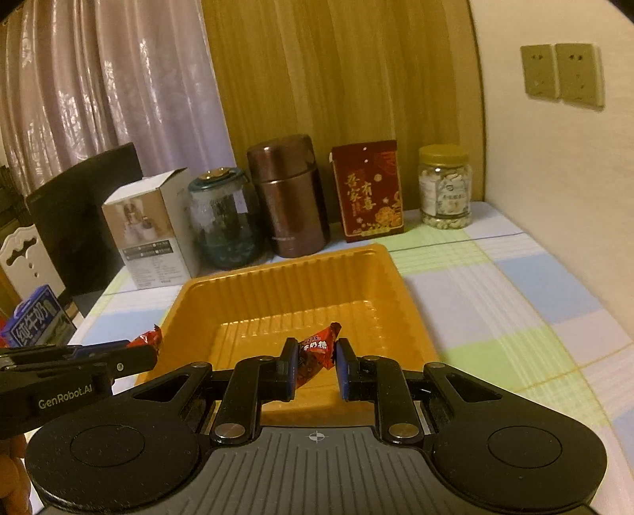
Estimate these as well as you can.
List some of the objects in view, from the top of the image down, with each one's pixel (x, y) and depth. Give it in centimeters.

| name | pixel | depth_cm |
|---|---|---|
| brown metal thermos | [284, 171] | 44.2 |
| jar with yellow lid | [445, 172] | 44.7 |
| red paper box | [367, 181] | 45.6 |
| dark glass jar | [224, 206] | 45.2 |
| black monitor | [66, 212] | 59.8 |
| white cardboard box | [147, 219] | 42.9 |
| yellow plastic tray | [222, 320] | 39.3 |

